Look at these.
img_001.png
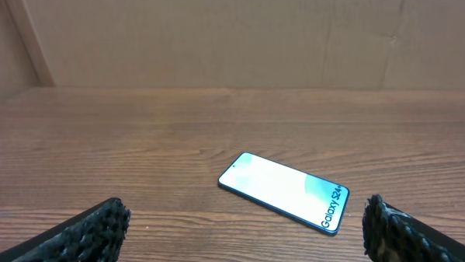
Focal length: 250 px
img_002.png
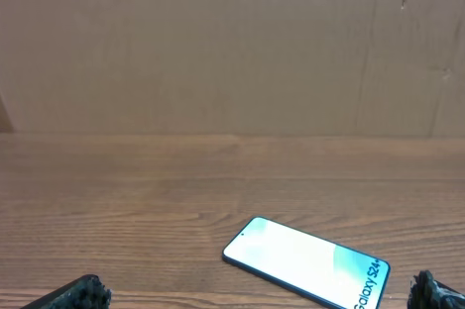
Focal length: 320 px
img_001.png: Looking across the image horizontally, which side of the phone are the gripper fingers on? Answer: left
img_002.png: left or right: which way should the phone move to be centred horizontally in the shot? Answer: left
